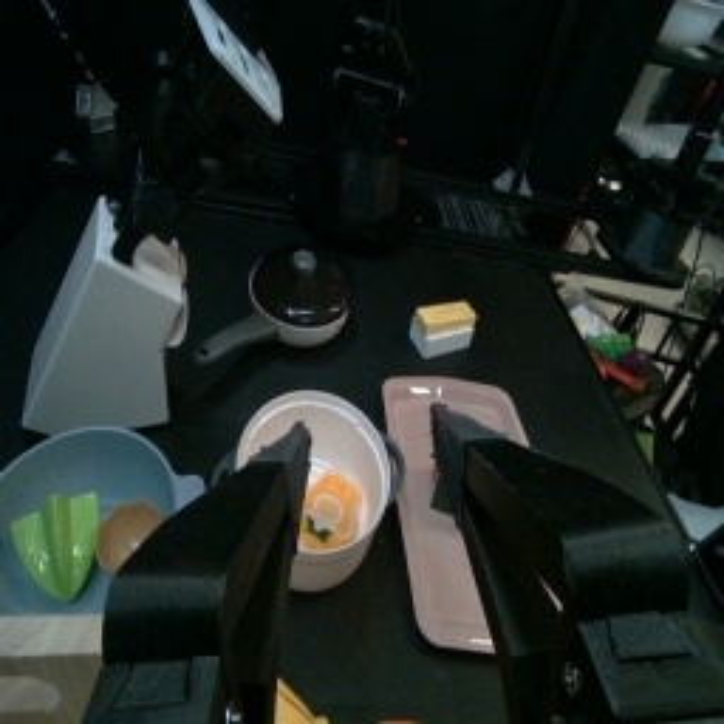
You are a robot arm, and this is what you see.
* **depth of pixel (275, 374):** 0.477 m
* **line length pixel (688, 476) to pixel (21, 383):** 1.769 m
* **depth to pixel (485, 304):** 0.643 m
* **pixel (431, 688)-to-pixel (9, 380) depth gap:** 0.090 m
